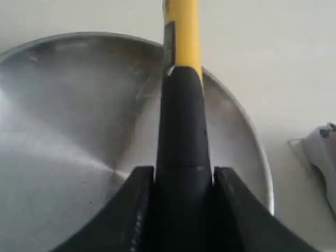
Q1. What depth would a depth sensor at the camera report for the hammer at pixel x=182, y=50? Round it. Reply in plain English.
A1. Looks like 12 cm.

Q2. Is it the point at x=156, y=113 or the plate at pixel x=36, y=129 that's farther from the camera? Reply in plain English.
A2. Farther: the point at x=156, y=113

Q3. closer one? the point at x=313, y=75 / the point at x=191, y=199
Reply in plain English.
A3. Looks like the point at x=191, y=199.

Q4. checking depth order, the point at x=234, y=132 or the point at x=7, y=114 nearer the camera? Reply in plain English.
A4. The point at x=7, y=114, I think.

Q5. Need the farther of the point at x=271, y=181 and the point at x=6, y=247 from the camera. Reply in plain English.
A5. Farther: the point at x=271, y=181

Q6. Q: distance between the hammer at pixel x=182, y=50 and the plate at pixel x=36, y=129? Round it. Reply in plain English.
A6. About 13 cm apart.

